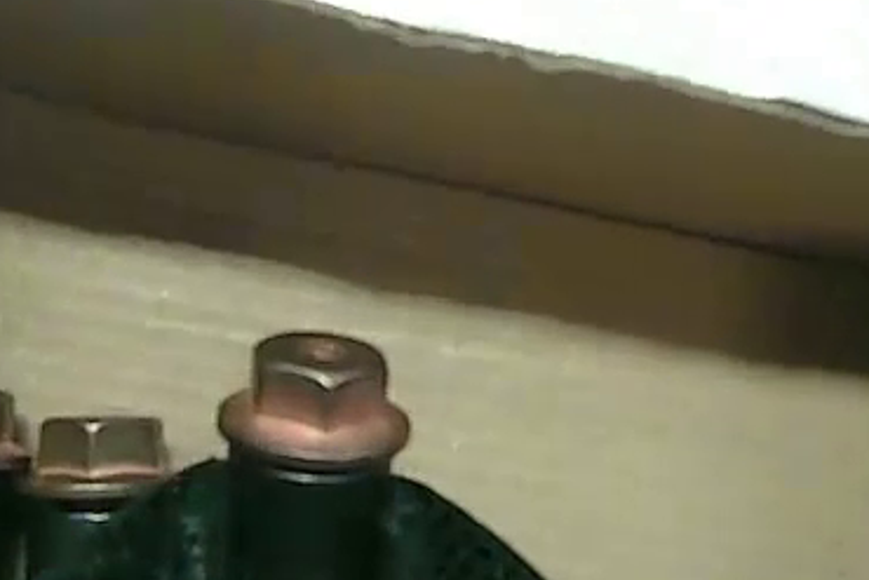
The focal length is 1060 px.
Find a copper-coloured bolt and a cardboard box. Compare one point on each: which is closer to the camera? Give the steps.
Copper-coloured bolt: pixel (315, 407), depth ≈ 11.7 cm
Cardboard box: pixel (743, 358), depth ≈ 16.0 cm
Compare the depths: 11.7 < 16.0
Closer to the camera: copper-coloured bolt
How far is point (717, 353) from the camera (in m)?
0.160
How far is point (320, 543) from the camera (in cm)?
11.8
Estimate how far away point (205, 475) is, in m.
0.123
